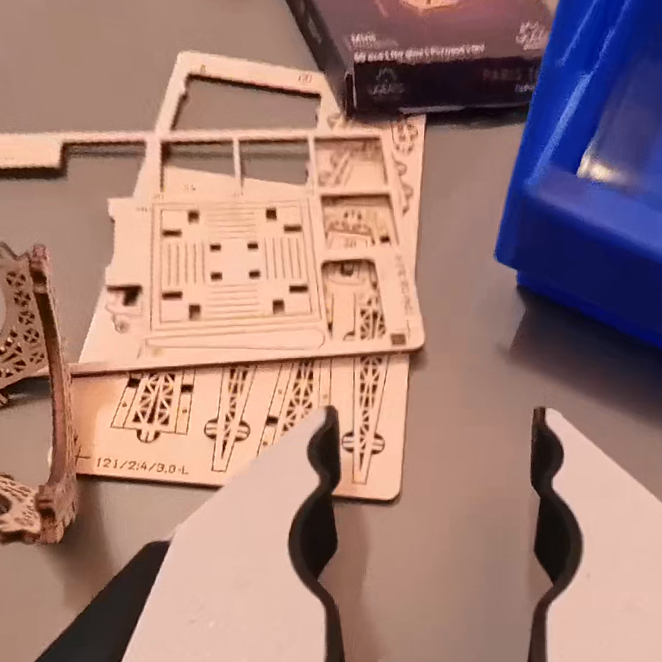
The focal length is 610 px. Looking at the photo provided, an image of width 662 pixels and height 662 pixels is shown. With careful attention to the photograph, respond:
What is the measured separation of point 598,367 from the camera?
18.5 centimetres

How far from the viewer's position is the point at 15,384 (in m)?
0.183

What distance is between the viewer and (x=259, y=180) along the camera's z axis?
22.5 cm

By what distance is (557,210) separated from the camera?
152mm

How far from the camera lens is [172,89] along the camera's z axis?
24.8 cm

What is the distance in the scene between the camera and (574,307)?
0.186 m

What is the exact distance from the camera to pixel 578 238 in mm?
154

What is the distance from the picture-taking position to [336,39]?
242mm

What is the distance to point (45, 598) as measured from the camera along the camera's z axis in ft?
0.486
